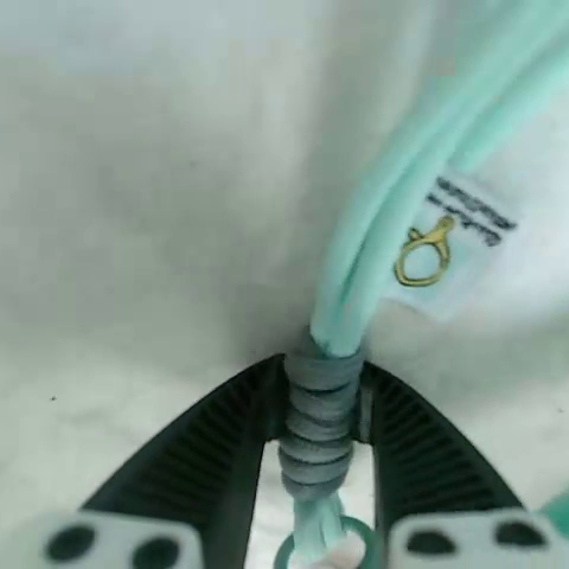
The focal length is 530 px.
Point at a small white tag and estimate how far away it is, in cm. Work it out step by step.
Position in the image: (460, 230)
Edge pixels: (415, 308), (484, 190)
Size in the image = sqrt((484 - 415)^2 + (308 - 190)^2) = 137 px
Physical size ≈ 3.1 cm
Distance = focal length * physical size / size in the image = 530 * 3.1 / 137 = 12.0 cm
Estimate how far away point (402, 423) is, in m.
0.107
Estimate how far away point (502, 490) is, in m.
0.088
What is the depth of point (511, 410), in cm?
13.5
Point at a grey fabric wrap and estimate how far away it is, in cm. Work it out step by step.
Position in the image: (315, 451)
Edge pixels: (287, 415), (351, 422)
Size in the image = sqrt((351 - 287)^2 + (422 - 415)^2) = 64 px
Physical size ≈ 1.5 cm
Distance = focal length * physical size / size in the image = 530 * 1.5 / 64 = 12.4 cm
